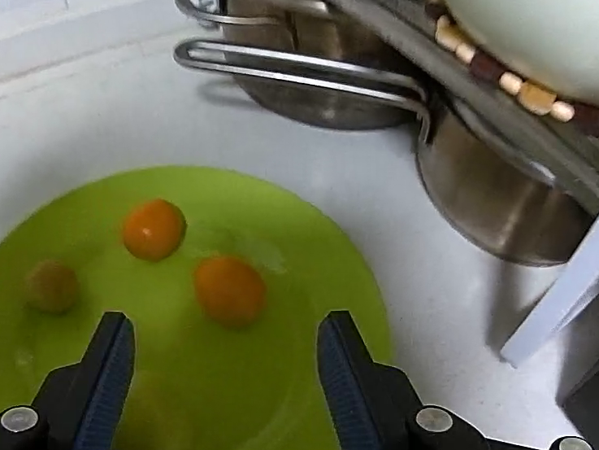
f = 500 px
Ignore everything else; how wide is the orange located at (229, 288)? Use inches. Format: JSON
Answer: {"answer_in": 1.5}
